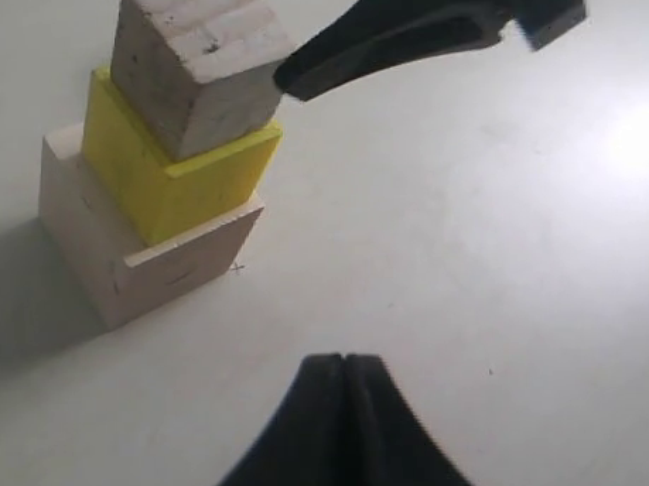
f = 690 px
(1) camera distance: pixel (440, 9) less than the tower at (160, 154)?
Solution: Yep.
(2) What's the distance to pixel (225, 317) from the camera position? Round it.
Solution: ~0.41 meters.
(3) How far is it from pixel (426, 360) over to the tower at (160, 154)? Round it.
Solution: ~0.23 meters.
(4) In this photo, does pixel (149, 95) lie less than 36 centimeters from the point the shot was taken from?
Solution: Yep.
